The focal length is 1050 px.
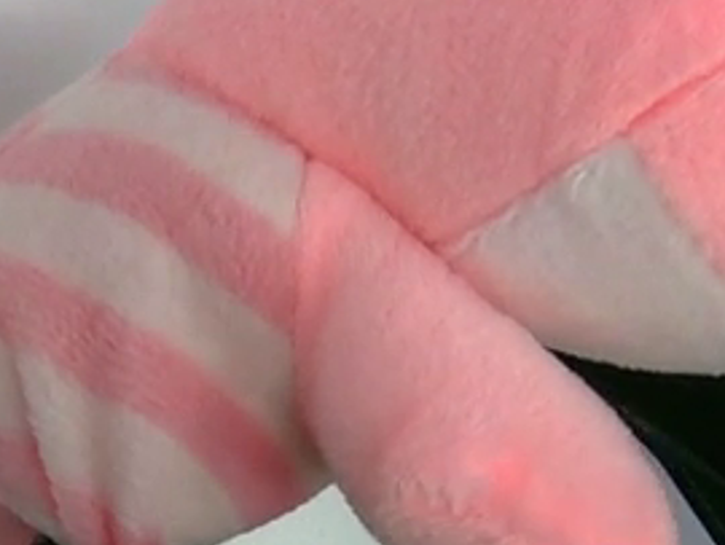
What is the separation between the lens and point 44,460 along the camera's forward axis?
0.105 m

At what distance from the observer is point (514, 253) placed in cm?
11.2

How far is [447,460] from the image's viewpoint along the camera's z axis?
99 millimetres

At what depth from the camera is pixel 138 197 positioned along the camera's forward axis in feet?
0.374

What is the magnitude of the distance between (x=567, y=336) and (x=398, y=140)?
28mm

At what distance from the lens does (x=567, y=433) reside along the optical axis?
0.340 feet

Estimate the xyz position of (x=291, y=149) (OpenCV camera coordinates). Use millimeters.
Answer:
(-8, -13, 116)

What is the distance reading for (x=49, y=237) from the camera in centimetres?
11.3

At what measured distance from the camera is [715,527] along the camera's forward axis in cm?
15.6

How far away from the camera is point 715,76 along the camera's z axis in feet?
0.355

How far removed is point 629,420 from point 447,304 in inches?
2.23

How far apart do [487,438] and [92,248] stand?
4.6 centimetres

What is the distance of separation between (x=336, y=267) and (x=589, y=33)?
0.033 metres

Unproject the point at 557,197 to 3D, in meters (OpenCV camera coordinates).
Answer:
(0.019, -0.007, 0.110)

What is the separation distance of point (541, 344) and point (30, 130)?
0.216 feet

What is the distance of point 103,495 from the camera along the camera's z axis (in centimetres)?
10.5

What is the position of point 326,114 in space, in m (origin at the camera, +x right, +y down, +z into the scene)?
(-0.004, -0.017, 0.115)

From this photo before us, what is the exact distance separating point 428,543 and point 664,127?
0.148 feet
